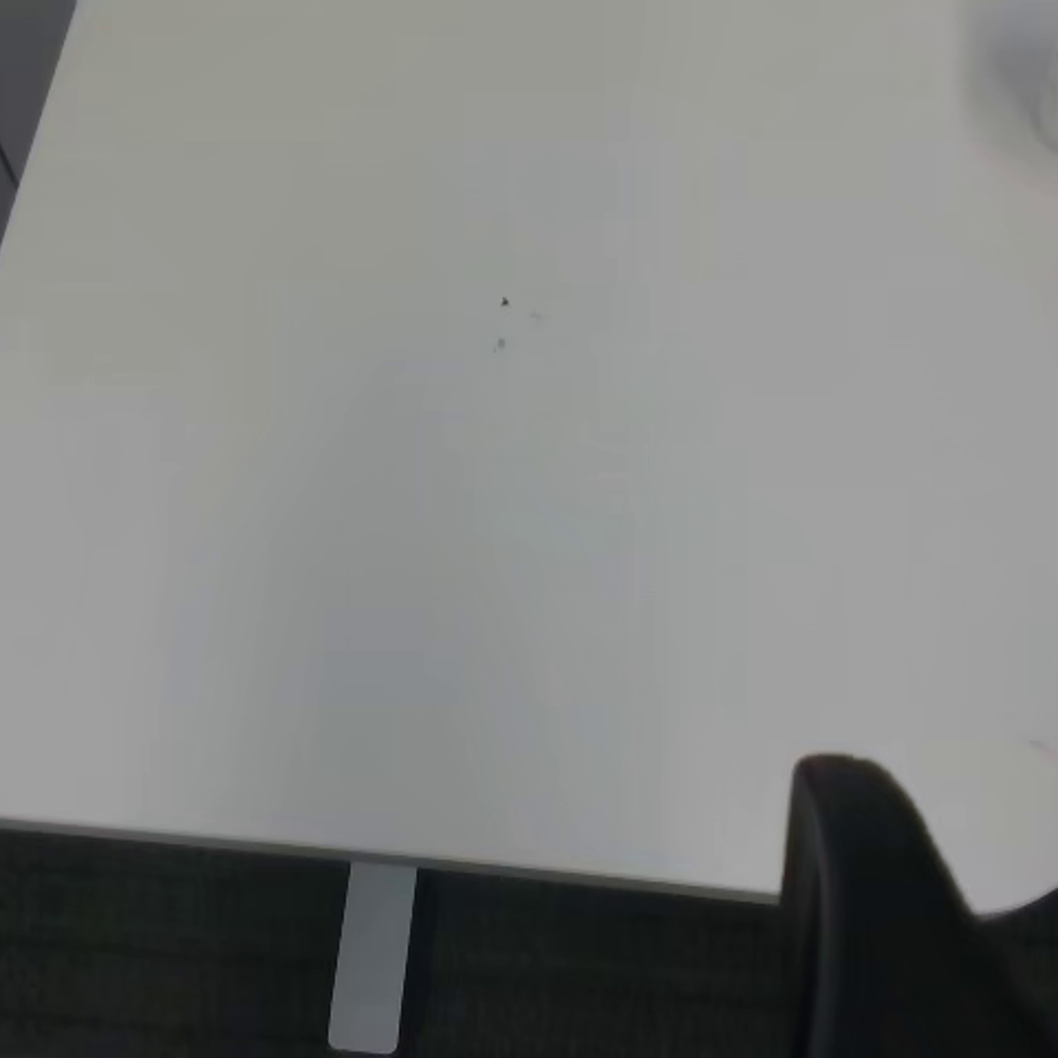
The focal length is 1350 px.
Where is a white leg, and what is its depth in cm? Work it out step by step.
Pixel: (364, 1023)
Edge pixels: (339, 955), (407, 962)
Apparent size = sqrt((407 - 339)**2 + (962 - 955)**2) = 68 px
True size ~ 6.4 cm
Distance = focal length * true size / apparent size = 1350 * 6.4 / 68 = 127.1 cm
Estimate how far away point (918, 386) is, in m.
0.54
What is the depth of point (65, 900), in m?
1.34
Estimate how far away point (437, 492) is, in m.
0.53
